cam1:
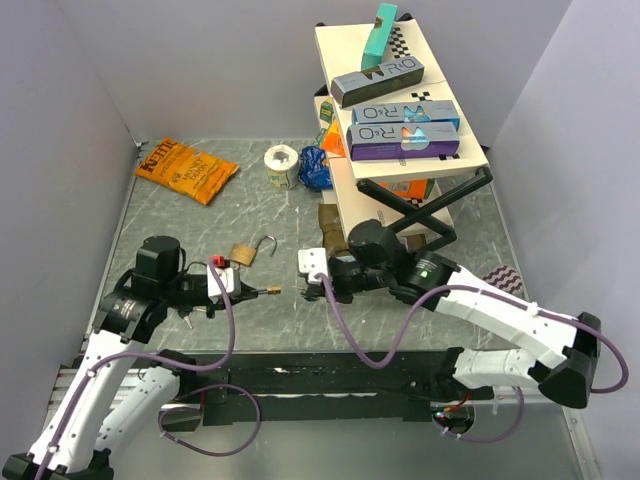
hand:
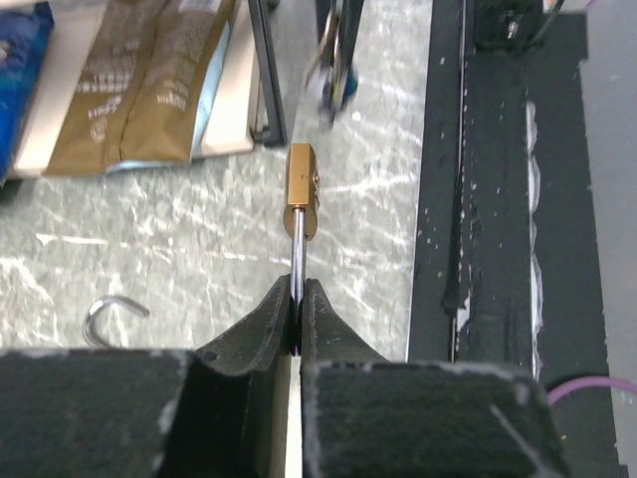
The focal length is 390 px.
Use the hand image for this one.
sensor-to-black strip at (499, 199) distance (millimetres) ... 372
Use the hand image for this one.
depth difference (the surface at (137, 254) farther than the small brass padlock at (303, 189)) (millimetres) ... 286
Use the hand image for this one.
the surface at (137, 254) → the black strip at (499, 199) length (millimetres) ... 376
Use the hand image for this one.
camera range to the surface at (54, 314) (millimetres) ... 415
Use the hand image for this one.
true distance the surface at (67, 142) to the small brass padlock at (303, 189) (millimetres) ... 421
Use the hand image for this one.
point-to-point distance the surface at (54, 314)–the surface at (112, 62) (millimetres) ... 300
